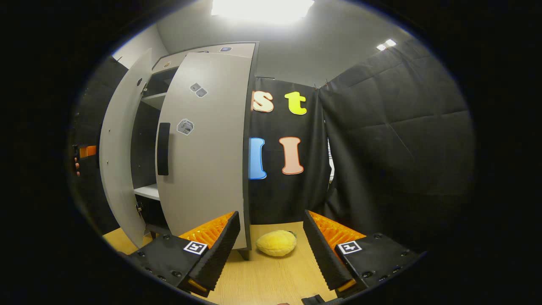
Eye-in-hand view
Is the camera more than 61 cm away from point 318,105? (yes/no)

Yes.

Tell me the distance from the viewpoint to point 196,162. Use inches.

12.3 in.

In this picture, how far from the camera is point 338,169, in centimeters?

88.6 cm.

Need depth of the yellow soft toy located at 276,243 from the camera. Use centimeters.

47.2 cm.

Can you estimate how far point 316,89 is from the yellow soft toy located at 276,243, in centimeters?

137.0 cm.

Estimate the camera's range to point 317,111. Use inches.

41.1 in.

